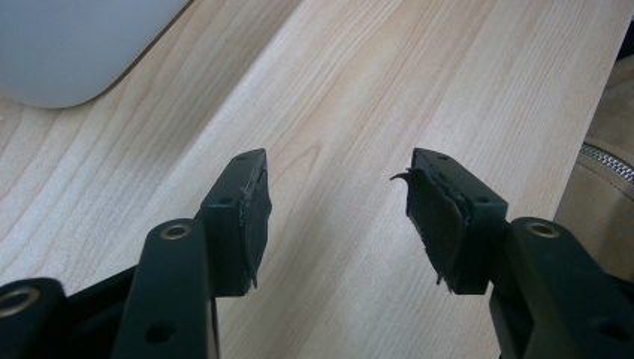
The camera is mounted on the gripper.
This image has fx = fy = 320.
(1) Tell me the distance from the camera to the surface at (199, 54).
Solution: I'd estimate 16cm.
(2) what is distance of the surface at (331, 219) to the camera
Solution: I'd estimate 15cm.
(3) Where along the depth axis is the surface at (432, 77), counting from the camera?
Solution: 18cm or so.
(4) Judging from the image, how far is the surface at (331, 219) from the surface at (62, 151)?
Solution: Best guess: 12cm.
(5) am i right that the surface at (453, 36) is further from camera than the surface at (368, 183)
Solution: yes
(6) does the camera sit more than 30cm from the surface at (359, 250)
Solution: no
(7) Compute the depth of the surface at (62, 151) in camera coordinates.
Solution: 14cm or so.
